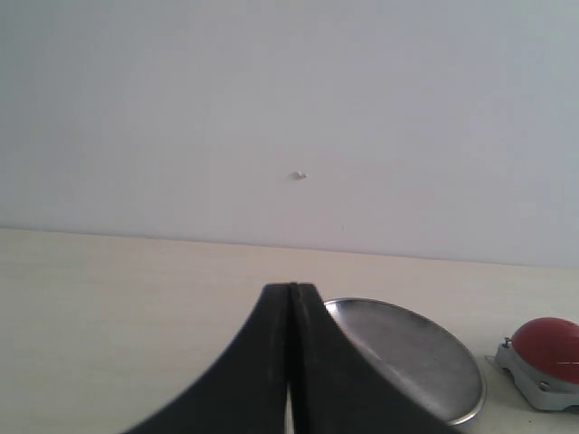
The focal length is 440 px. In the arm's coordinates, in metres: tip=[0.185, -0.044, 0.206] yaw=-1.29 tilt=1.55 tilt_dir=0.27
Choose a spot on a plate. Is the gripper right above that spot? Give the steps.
Plate: pixel (412, 348)
Going straight down, the gripper lands: below the image
Error right in the image ≈ 0.186 m
Error up in the image ≈ 0.316 m
Image right, in the arm's axes = (cos(yaw), sin(yaw)) = (cos(-1.29), sin(-1.29)) = (0.277, -0.961)
Image up, in the arm's axes = (-sin(yaw), cos(yaw)) = (0.961, 0.277)
Move = error right * image right + error up * image up = 0.186 * (0.277, -0.961) + 0.316 * (0.961, 0.277) = (0.355, -0.091) m
Target = tip + move = (0.185, -0.044) + (0.355, -0.091) = (0.540, -0.135) m
Distance to move = sqrt(0.355^2 + (-0.091)^2) = 0.366 m
Lined up (within 0.02 m)? 0.366 >= 0.02, so no
